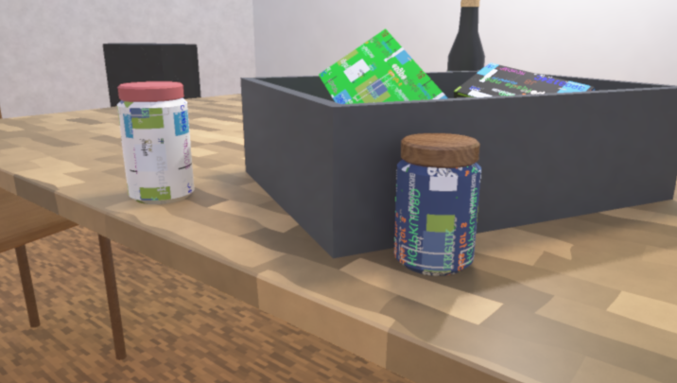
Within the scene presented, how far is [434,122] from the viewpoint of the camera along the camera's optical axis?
1.361ft

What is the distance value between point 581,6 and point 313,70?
72.4 cm

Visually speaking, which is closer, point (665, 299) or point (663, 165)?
point (665, 299)

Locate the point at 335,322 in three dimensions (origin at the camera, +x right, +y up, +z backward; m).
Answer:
(-0.002, -0.086, -0.340)

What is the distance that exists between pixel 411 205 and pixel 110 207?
33.2 cm

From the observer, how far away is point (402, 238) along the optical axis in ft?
1.259

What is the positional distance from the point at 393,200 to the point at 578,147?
0.197 meters

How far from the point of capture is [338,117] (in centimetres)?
38.1

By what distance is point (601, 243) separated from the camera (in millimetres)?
442

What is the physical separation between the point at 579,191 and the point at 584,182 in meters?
0.011

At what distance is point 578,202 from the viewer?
1.656 ft

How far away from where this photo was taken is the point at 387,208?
0.419 meters

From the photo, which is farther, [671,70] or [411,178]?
[671,70]

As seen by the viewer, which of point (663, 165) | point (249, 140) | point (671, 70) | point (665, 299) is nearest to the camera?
point (665, 299)

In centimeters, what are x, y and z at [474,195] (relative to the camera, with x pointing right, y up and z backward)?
(9.7, -0.3, -36.8)

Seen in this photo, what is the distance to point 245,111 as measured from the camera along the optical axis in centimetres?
63.7

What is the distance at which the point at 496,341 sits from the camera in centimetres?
29.9

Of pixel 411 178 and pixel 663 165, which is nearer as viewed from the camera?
pixel 411 178

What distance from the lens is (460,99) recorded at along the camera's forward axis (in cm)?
42.1

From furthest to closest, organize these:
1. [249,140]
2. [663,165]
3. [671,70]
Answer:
[671,70]
[249,140]
[663,165]

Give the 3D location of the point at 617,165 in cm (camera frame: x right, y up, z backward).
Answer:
(27.8, 2.5, -51.3)

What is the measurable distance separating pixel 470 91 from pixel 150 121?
34.5 centimetres

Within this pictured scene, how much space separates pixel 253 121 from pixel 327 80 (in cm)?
10.2
